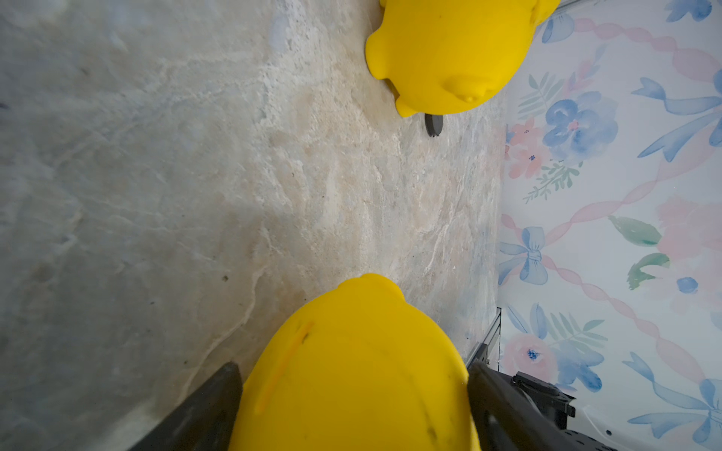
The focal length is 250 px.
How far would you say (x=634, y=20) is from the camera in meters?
0.519

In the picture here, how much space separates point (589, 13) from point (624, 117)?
0.762ft

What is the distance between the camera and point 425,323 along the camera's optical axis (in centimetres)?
10.2

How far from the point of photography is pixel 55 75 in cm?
7.4

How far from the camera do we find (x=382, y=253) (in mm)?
216

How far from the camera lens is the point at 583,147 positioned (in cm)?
58.2

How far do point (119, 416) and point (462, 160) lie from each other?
1.323ft

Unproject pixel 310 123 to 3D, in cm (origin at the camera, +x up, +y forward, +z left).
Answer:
(5.8, 14.7, 2.6)

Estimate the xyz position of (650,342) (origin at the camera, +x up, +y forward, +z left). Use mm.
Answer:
(-225, 538, -632)

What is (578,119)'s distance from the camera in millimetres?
583

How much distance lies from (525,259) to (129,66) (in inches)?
31.33

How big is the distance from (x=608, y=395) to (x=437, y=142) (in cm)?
73.8

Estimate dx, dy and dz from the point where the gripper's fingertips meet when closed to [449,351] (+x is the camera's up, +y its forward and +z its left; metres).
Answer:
(0.006, 0.002, -0.036)

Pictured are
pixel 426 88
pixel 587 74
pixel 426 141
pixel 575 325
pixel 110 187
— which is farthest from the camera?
pixel 575 325

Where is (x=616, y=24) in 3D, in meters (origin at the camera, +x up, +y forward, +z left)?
(0.409, 0.535, -0.553)

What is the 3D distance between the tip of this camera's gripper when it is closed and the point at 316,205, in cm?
9.1

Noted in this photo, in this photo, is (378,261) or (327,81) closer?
(327,81)

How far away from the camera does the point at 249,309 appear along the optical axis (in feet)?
0.406

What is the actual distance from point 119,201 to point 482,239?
53.3 centimetres

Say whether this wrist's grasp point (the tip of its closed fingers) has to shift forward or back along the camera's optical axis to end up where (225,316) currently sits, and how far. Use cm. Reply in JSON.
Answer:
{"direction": "forward", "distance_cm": 1.9}

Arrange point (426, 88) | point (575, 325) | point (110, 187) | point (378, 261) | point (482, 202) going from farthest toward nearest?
point (575, 325) > point (482, 202) > point (378, 261) > point (426, 88) > point (110, 187)

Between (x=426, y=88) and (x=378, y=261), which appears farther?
(x=378, y=261)

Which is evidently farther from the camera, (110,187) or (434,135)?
(434,135)

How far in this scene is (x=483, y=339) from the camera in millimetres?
566

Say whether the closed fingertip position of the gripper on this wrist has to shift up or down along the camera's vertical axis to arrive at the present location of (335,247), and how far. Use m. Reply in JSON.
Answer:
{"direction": "up", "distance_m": 0.039}

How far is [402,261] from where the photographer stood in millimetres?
244

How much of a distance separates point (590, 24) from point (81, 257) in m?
0.889
